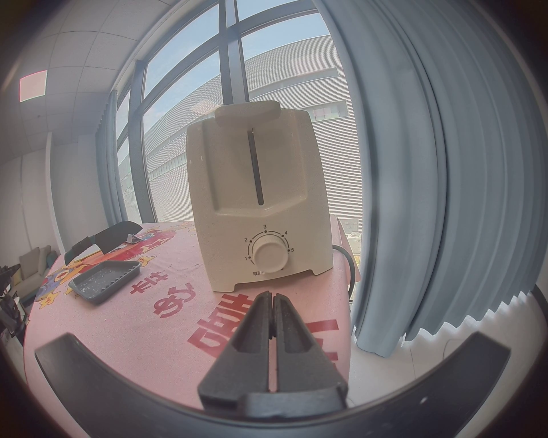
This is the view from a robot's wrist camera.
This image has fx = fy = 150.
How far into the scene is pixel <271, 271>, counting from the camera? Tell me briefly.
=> Maybe 12.1 cm.
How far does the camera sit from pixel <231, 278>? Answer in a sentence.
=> It's 13.1 cm away.
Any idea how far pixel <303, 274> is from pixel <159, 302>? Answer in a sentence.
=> My estimate is 16.0 cm.
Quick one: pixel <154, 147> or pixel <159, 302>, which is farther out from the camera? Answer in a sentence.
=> Pixel <154, 147> is the farther one.
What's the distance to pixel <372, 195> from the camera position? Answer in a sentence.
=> I'd say 45.0 cm.
